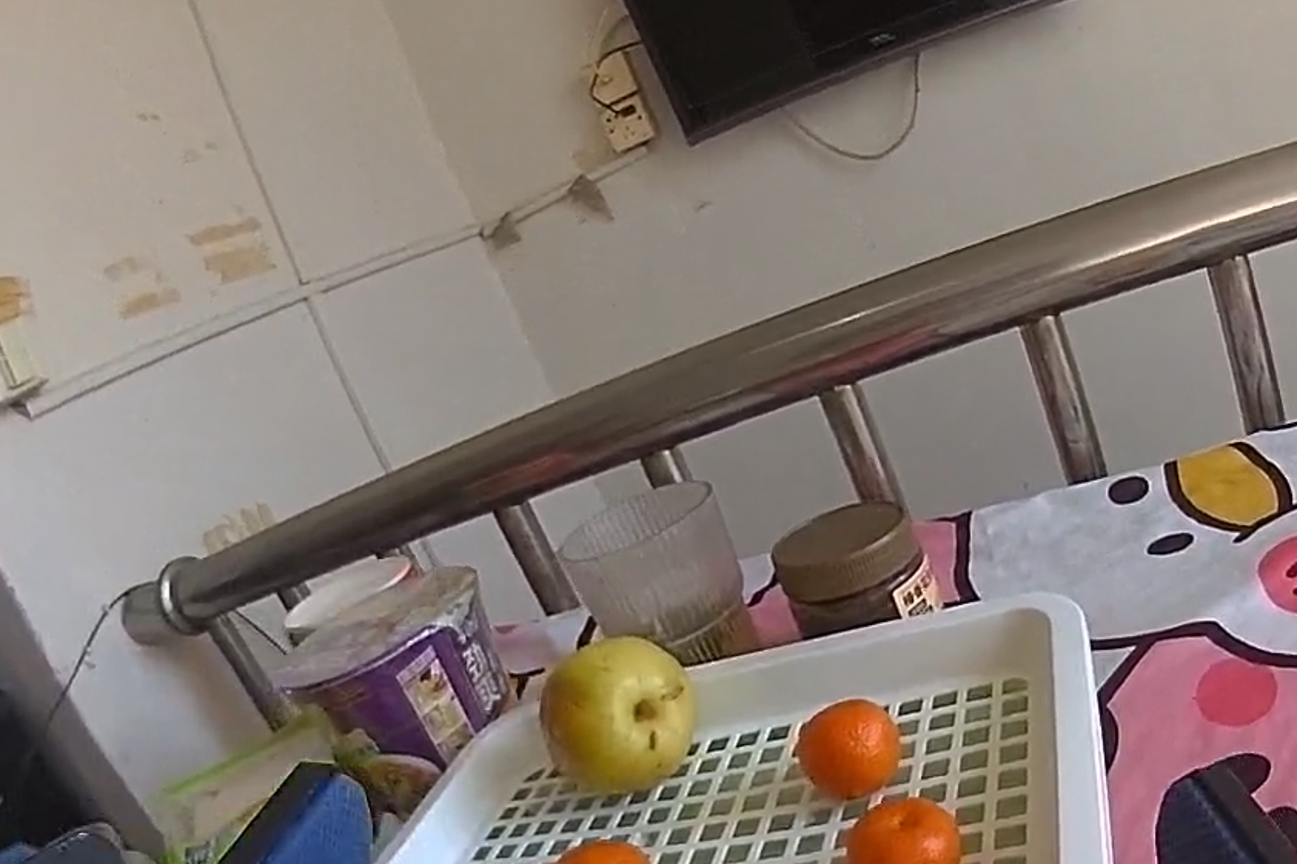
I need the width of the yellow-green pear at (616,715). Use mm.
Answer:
68mm
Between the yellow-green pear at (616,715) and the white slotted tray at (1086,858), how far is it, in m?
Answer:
0.212m
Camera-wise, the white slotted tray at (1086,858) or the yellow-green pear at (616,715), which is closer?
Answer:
the white slotted tray
